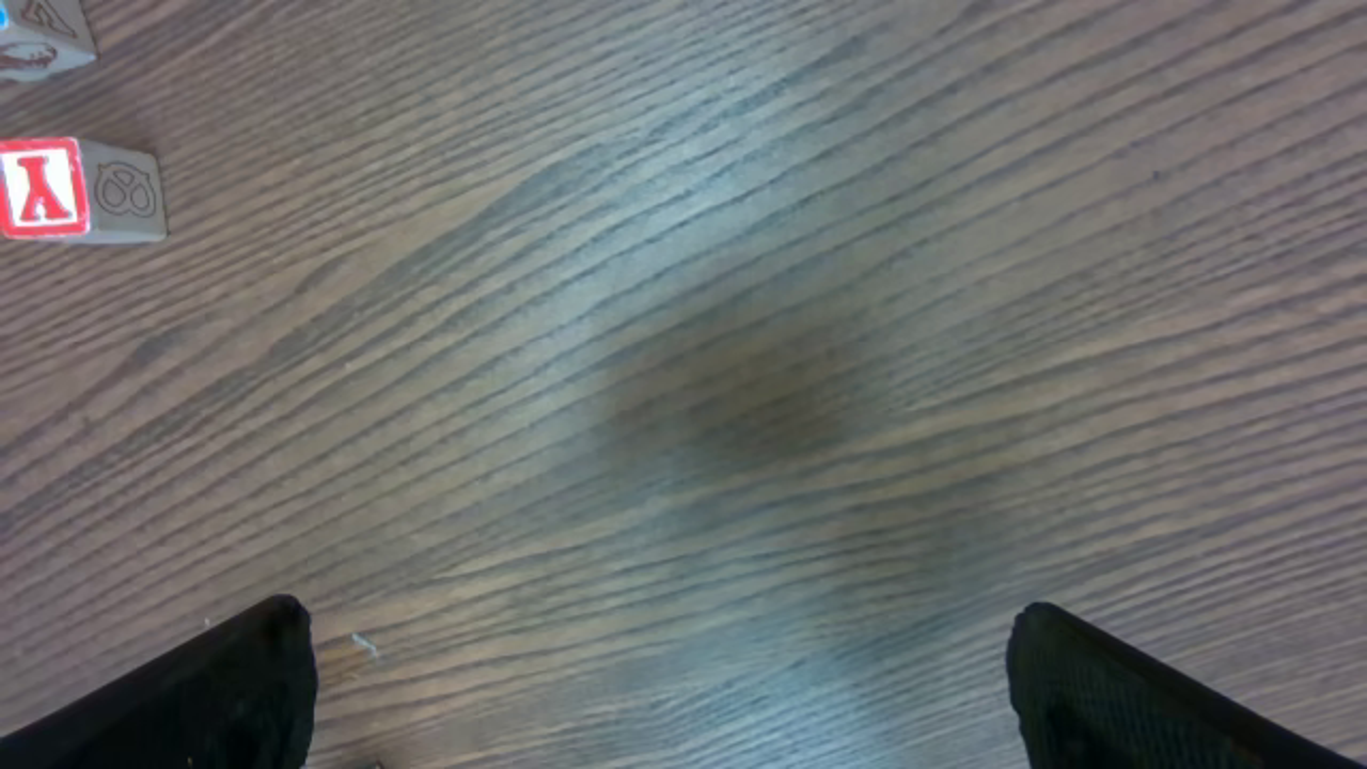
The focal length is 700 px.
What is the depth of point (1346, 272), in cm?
21.6
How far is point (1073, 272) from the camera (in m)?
0.222
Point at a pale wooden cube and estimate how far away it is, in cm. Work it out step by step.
Location: (82, 184)
Edges: (83, 139), (83, 242)
Size in pixels = 242 - 139 = 103 px
Real size ~ 3.2 cm
Depth = focal length * real size / size in pixels = 700 * 3.2 / 103 = 21.7 cm
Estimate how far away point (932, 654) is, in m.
0.244
